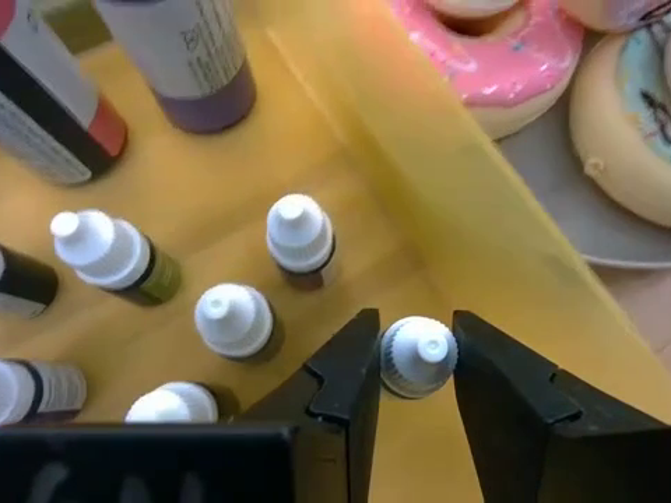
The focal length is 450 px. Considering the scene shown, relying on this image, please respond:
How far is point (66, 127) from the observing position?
13.9 centimetres

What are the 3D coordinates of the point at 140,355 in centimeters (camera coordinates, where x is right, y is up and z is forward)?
(-6.0, -3.2, 14.6)

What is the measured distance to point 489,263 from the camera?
4.49 inches

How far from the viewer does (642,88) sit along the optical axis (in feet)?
0.435

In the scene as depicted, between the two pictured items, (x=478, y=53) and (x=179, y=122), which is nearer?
(x=478, y=53)

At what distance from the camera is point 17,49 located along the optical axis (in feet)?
0.379

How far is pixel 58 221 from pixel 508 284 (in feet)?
0.350

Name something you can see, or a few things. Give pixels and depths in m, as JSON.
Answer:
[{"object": "tiny white-capped food-coloring bottle", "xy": [420, 355], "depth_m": 0.088}]

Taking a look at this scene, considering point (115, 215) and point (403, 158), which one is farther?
point (115, 215)

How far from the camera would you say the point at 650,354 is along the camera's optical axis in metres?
0.076

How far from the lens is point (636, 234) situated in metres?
0.146

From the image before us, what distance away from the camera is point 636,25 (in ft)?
0.437

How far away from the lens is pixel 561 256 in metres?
0.085

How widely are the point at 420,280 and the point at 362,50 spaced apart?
0.072 metres

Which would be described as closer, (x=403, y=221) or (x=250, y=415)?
(x=250, y=415)

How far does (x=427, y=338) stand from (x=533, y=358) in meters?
0.021

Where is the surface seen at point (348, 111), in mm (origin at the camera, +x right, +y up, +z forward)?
(5, 47, 154)

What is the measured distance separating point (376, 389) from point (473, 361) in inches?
0.76
